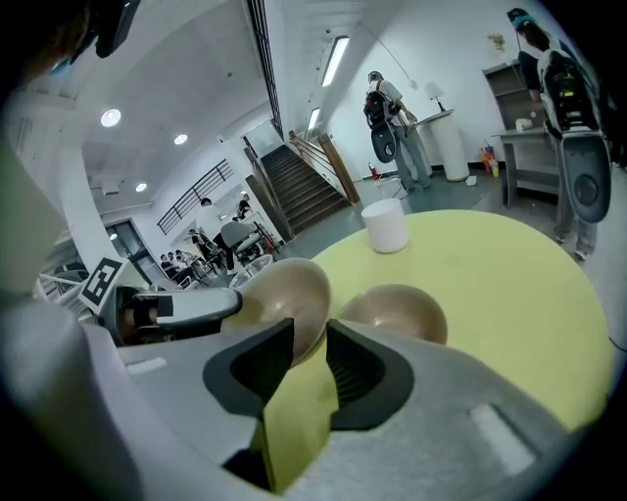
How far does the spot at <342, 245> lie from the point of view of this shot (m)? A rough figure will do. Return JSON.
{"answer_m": 0.42}
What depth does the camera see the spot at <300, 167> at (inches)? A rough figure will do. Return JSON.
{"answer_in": 146}
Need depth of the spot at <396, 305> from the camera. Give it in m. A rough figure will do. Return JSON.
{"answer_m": 0.15}
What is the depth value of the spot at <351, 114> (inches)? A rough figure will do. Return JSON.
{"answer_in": 102}
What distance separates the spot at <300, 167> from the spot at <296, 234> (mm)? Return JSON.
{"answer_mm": 2210}
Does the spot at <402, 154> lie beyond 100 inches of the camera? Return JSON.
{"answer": false}
